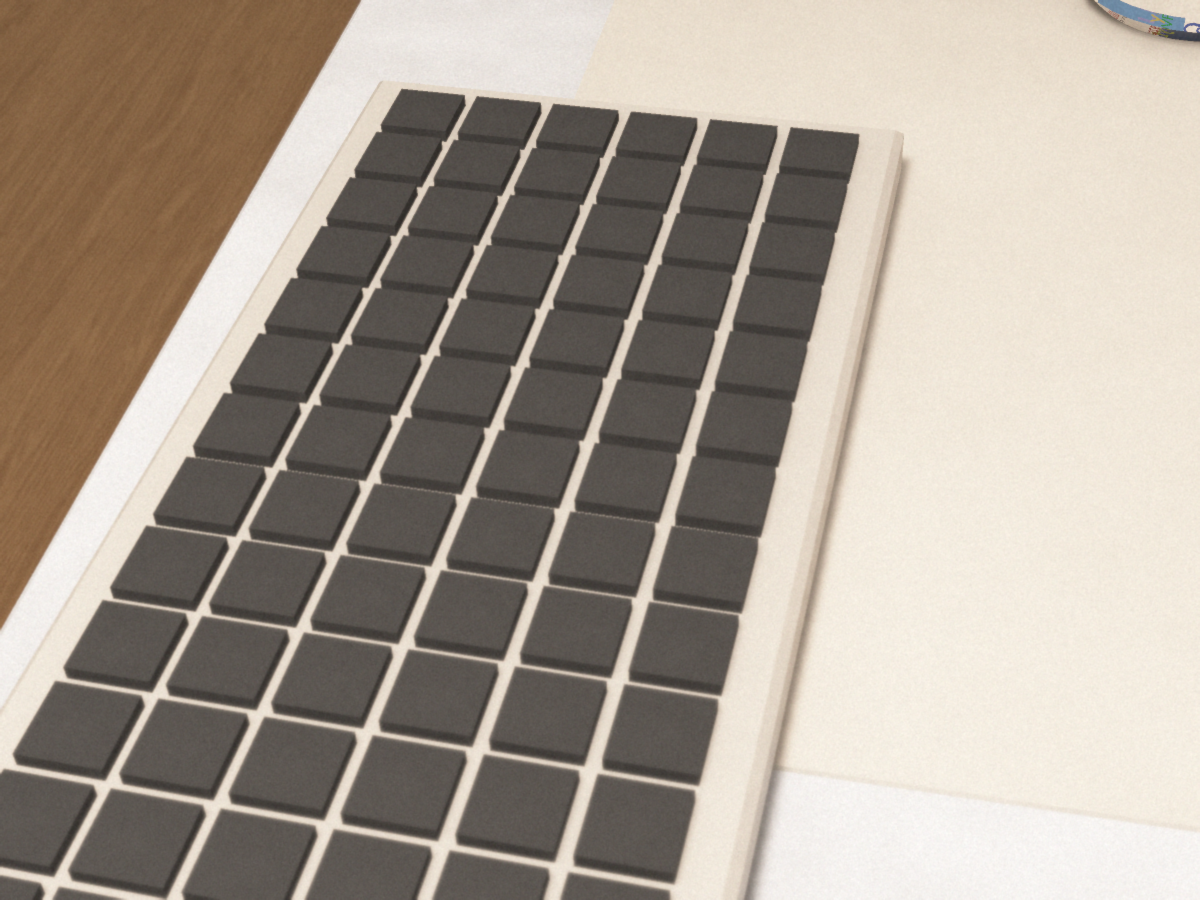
**Ranking the spot at pixel column 617, row 81 and the spot at pixel column 373, row 195 by distance from the camera, which comes out farther? Reply in plain English.**
Of the spot at pixel column 617, row 81 and the spot at pixel column 373, row 195, the one sitting further away is the spot at pixel column 617, row 81.

**distance from camera to the keyboard near column 472, row 525? Reply in plain English.**
Along the camera's viewing axis, the keyboard near column 472, row 525 is 34.1 centimeters out.

**How far would I have to move to get from the keyboard near column 472, row 525 to the spot at pixel column 499, row 294 in a straight line? Reply in plain English.**
The estimated distance from the spot at pixel column 499, row 294 to the keyboard near column 472, row 525 is 6.9 centimeters.

**Using depth, how far is the spot at pixel column 254, row 172 from the spot at pixel column 373, row 195? Reply in plain English.**
Straight-line distance, the spot at pixel column 254, row 172 to the spot at pixel column 373, row 195: 137.7 centimeters.

**Compare the spot at pixel column 499, row 294 with the spot at pixel column 510, row 85: which one is closer to the camera? Reply in plain English.**
Of the spot at pixel column 499, row 294 and the spot at pixel column 510, row 85, the camera is closer to the spot at pixel column 499, row 294.

**Given the spot at pixel column 254, row 172 and the spot at pixel column 337, row 697, return the one closer to the camera. Reply in plain English.**
Checking the spot at pixel column 254, row 172 against the spot at pixel column 337, row 697, the one with less depth is the spot at pixel column 337, row 697.

